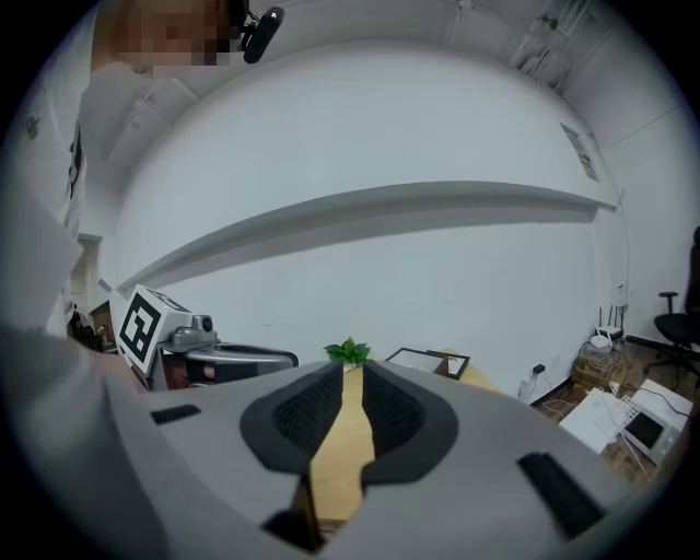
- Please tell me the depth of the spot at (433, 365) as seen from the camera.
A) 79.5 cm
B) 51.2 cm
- B) 51.2 cm
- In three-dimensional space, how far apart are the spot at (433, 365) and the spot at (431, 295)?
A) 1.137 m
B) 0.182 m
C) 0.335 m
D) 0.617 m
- C) 0.335 m
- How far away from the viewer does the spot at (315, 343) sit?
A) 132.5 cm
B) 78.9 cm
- B) 78.9 cm
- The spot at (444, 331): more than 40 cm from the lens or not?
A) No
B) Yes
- B) Yes
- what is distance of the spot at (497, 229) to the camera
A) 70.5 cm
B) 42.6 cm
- A) 70.5 cm
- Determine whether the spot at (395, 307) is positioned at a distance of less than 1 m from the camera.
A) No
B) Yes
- B) Yes
